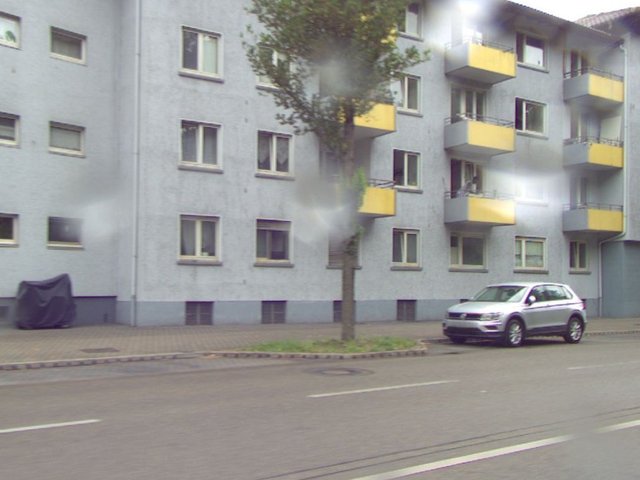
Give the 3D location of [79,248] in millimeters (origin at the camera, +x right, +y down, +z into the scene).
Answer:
(-7075, 217, 17399)

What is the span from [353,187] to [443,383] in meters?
6.26

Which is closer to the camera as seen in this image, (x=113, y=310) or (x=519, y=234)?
(x=113, y=310)

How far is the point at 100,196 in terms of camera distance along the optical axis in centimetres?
1804

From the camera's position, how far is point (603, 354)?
13801 millimetres

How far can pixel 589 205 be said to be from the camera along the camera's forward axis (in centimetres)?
2820

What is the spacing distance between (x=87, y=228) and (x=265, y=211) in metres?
5.60

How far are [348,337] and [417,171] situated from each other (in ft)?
36.4

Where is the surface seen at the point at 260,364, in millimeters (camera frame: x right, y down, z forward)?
(-1058, 2106, 10797)

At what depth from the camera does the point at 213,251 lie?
18770mm

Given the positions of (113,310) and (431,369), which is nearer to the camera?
(431,369)

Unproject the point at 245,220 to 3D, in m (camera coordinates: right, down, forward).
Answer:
(-2.35, -0.58, 19.38)

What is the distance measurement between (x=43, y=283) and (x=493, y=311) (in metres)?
11.7

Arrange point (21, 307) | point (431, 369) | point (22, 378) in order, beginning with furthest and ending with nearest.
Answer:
1. point (21, 307)
2. point (431, 369)
3. point (22, 378)

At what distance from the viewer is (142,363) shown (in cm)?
1080

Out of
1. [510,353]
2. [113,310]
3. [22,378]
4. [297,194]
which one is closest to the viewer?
[22,378]

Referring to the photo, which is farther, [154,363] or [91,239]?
[91,239]

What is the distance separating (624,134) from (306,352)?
2212 cm

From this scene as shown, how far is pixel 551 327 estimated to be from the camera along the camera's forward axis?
17814 millimetres

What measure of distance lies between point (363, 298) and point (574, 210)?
36.7 ft

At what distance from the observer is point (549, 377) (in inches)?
394

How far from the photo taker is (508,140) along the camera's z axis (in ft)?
82.9

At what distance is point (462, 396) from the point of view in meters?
8.09
